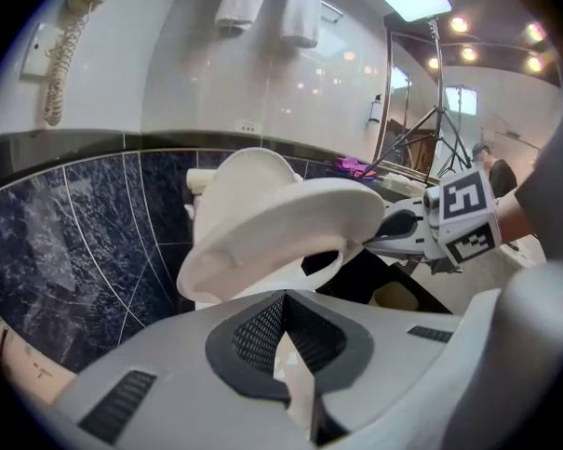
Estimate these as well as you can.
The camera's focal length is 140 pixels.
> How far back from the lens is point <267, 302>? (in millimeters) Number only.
88
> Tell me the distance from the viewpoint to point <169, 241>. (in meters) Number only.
0.553
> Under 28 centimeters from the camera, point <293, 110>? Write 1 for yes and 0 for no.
0
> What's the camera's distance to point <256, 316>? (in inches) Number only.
2.9
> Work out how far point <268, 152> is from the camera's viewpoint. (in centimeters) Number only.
36.2
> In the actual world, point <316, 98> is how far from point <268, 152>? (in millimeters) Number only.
409
